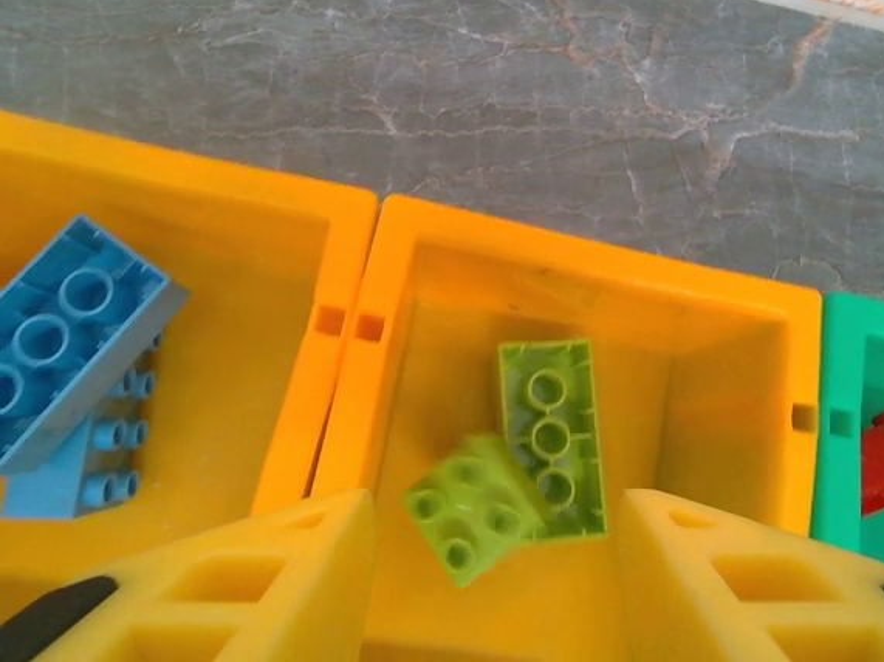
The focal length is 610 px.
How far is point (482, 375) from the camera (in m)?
0.22
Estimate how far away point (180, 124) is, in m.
0.23
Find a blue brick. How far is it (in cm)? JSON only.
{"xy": [90, 305], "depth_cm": 16.3}
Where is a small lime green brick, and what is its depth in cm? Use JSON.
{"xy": [476, 508], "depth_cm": 17.6}
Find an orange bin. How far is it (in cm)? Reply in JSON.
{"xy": [706, 353], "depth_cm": 19.9}
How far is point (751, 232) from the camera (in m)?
0.25
